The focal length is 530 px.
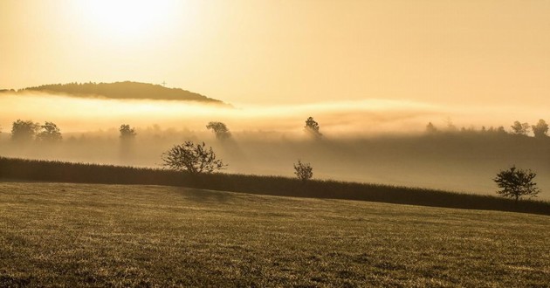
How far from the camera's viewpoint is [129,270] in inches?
907

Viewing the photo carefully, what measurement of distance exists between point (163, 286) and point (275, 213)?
45596 mm

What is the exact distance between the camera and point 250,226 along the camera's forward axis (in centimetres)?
4494

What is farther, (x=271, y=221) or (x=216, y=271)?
(x=271, y=221)

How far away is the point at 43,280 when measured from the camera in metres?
21.0

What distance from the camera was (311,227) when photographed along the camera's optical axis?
1831 inches

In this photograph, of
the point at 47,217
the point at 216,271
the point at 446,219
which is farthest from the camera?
the point at 446,219

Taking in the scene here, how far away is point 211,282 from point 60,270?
6733 mm

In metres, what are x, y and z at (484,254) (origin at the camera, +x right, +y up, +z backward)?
(12.56, -6.61, -31.86)

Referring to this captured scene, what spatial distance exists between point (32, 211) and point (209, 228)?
1921cm

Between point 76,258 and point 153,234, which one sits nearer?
point 76,258

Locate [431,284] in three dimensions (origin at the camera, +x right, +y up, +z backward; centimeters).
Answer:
(667, -596, -2266)

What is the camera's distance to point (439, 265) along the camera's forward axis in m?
27.2

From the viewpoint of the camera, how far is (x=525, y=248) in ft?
118

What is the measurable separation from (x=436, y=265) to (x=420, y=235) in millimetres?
16034

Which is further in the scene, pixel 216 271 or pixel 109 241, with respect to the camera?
pixel 109 241

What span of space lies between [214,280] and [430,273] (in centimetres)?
1036

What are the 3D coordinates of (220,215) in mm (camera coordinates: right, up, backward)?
(-6074, -7920, -59281)

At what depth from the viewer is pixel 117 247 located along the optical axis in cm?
2917

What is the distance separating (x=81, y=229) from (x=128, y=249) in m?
10.1

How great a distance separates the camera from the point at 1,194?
71.4m

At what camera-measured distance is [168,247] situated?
30000 mm

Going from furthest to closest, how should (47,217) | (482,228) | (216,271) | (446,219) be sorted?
(446,219)
(482,228)
(47,217)
(216,271)
